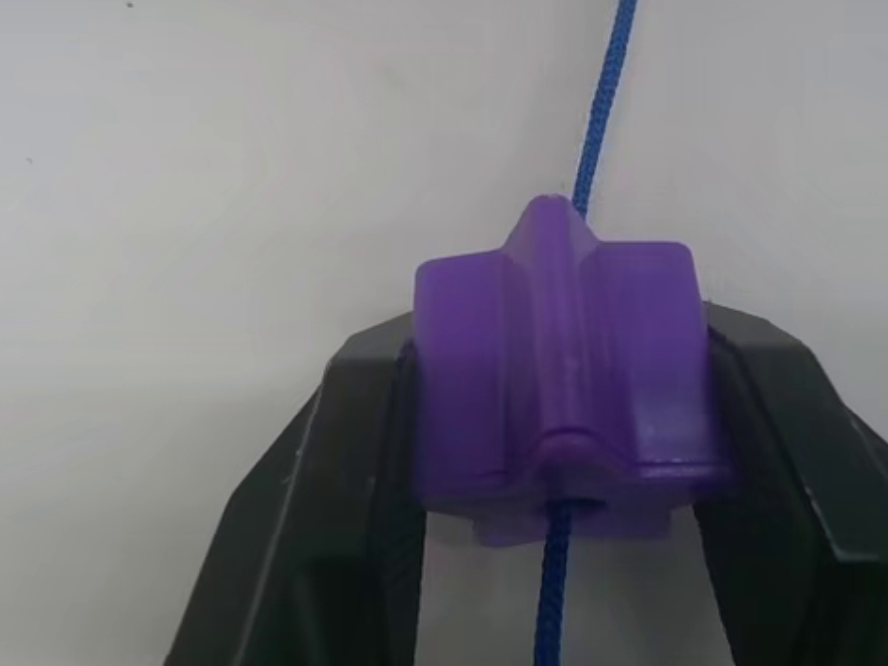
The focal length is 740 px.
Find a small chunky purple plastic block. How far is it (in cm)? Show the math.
Pixel: (561, 339)
Opposite edges: (421, 375), (708, 361)
Apparent size = √((708 − 421)² + (375 − 361)²) = 287 px
Physical size ≈ 3.0 cm
Distance from the camera = focal length × physical size / apparent size = 740 × 3.0 / 287 = 7.7 cm
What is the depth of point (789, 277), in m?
0.104
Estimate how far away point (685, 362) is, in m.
0.076
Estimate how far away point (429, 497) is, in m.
0.074
